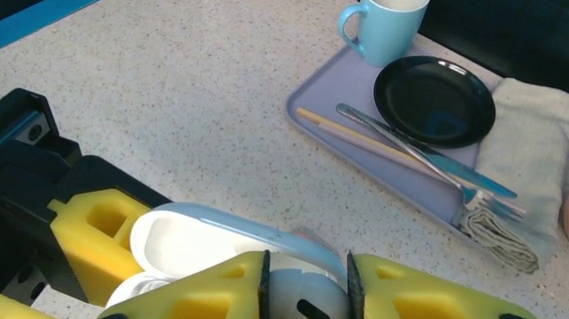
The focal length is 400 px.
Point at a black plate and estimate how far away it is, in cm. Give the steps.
Location: (433, 98)
Edge pixels: (384, 68), (484, 135)
Size in the image = sqrt((484 - 384)^2 + (135 - 68)^2) = 120 px
Physical size: about 14.8 cm
Distance = focal length * physical size / size in the image = 400 * 14.8 / 120 = 49.3 cm
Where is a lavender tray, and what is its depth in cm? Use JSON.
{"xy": [329, 98], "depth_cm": 50.3}
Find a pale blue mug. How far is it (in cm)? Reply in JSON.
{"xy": [390, 14], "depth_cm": 45.7}
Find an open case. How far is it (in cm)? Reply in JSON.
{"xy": [198, 240], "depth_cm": 10.1}
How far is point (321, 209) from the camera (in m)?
0.416
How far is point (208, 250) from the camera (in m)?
0.101
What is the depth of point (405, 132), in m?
0.457
